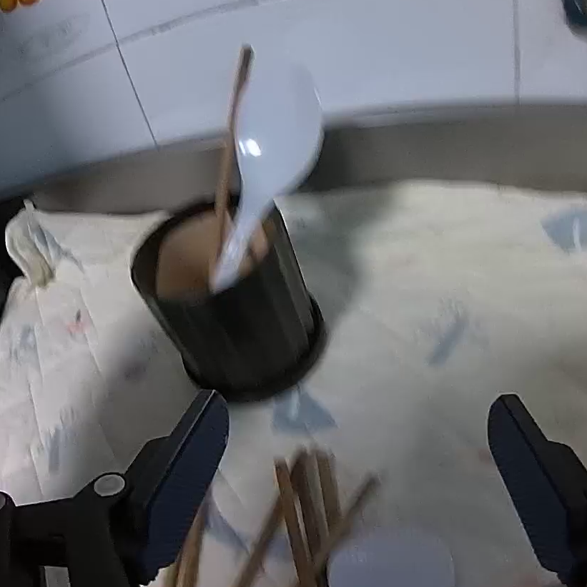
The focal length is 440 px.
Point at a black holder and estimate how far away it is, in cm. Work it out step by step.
Pixel: (247, 340)
Edge pixels: (170, 338), (296, 261)
Apparent span = sqrt((296 - 170)^2 + (338 - 261)^2) = 148 px
Actual span ≈ 9.2 cm
Distance = focal length * actual span / apparent span = 440 * 9.2 / 148 = 27.4 cm
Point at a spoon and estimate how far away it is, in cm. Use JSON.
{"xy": [390, 583], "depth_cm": 19.8}
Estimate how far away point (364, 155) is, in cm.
34.7
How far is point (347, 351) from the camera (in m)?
0.316
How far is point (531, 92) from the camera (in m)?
0.317
